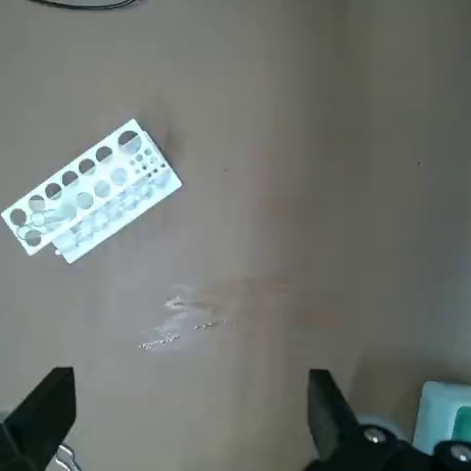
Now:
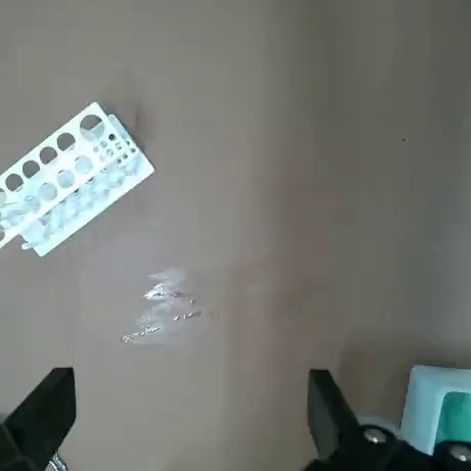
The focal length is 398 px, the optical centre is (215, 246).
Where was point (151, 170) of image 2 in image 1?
[179, 184]
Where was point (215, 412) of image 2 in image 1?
[229, 421]
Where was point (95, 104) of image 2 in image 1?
[133, 121]
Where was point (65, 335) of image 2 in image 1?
[88, 340]
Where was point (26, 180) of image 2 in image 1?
[64, 189]
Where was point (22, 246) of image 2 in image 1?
[55, 252]
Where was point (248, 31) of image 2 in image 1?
[273, 59]
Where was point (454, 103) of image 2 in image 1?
[464, 131]
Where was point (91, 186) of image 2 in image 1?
[121, 198]
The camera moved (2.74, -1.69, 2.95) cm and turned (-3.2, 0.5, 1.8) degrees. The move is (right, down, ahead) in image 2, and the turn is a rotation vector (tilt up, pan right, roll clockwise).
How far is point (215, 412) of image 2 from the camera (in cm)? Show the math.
In image 1: (229, 421)
Lens distortion: small
Without the rotation = (229, 421) rotated by (3.2, -0.5, -1.8) degrees = (230, 395)
Shift in y = 395 − 412 = -17 px
Pixels from centre = 395 − 246 = 149 px
Depth = (focal length × move down − pixels from centre × move ahead) / shift = (398 × (-1.69) − 149 × 2.95) / (-17) = (-672.62 − 439.55) / (-17) = -1112.17 / (-17) = 65.4 cm
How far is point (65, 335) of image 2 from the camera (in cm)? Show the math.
In image 1: (88, 340)
Lens distortion: small
Without the rotation = (88, 340) rotated by (3.2, -0.5, -1.8) degrees = (88, 321)
Shift in x = 88 − 65 = 23 px
Pixels from centre = 88 − 215 = -127 px
Depth = (focal length × move right − pixels from centre × move ahead) / shift = (398 × 2.74 − (-127) × 2.95) / 23 = (1090.52 − (-374.65)) / 23 = 1465.17 / 23 = 63.7 cm
